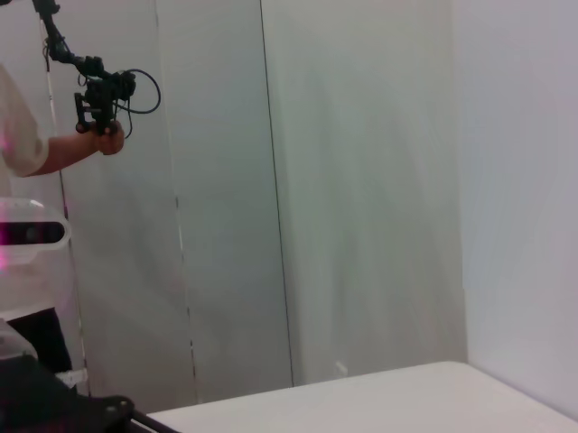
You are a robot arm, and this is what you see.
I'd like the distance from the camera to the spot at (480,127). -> 0.70 metres
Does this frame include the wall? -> yes
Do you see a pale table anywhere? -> yes
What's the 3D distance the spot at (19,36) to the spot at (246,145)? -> 0.74 metres
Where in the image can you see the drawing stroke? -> There isn't a drawing stroke in this view.
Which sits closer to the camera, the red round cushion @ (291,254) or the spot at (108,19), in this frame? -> The camera can't see the red round cushion from here.
